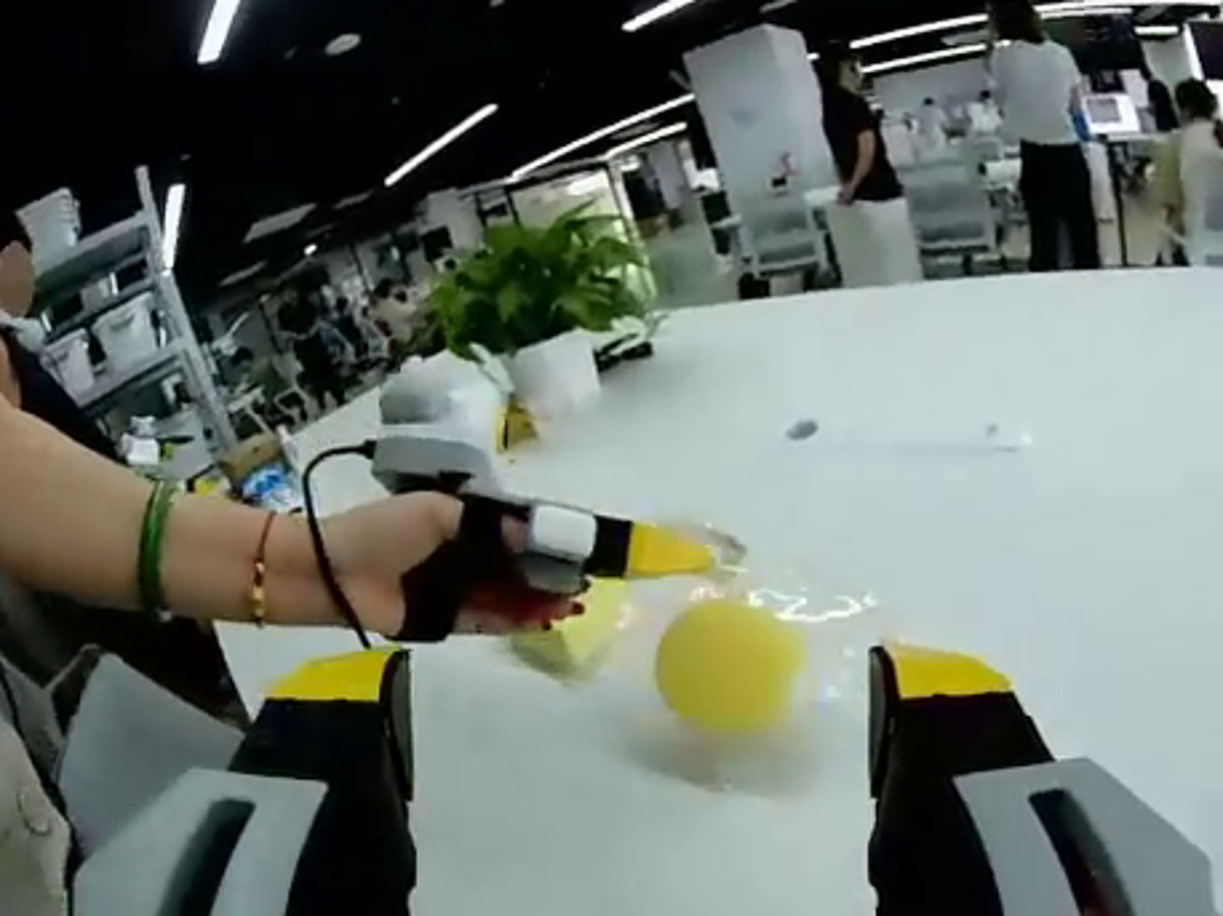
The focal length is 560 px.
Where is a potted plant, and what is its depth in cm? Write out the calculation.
Pixel: (548, 284)
Endpoints: (505, 356), (602, 216)
Apparent size = √((602 - 505)² + (356 - 216)²) = 170 px
Real size ≈ 27.7 cm
Depth = focal length × real size / apparent size = 560 × 27.7 / 170 = 91.2 cm
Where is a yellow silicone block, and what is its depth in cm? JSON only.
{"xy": [567, 650], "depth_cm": 37.0}
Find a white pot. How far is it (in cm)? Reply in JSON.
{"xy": [556, 377], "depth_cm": 88.6}
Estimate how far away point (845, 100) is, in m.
2.204
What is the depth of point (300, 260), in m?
5.033
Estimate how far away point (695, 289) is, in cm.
491.1
